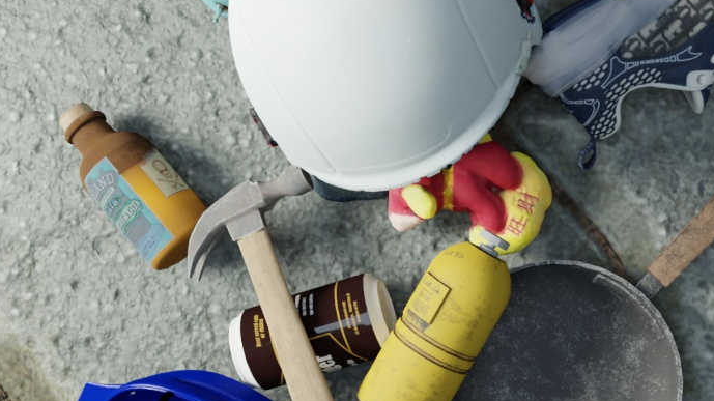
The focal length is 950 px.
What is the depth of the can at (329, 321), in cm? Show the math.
Opposite edges: (232, 359), (394, 309)
True size: about 14.3 cm
Apparent size = sqrt((394 - 232)^2 + (359 - 309)^2) = 170 px
Distance = focal length * true size / apparent size = 950 * 14.3 / 170 = 79.9 cm
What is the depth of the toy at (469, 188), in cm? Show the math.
Opposite edges: (388, 195), (552, 195)
True size: about 13.8 cm
Apparent size = 552 - 388 = 164 px
Distance = focal length * true size / apparent size = 950 * 13.8 / 164 = 79.9 cm
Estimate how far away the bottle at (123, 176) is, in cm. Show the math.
Opposite edges: (64, 110), (186, 256)
True size: about 16.4 cm
Apparent size = sqrt((186 - 64)^2 + (256 - 110)^2) = 190 px
Distance = focal length * true size / apparent size = 950 * 16.4 / 190 = 82.0 cm
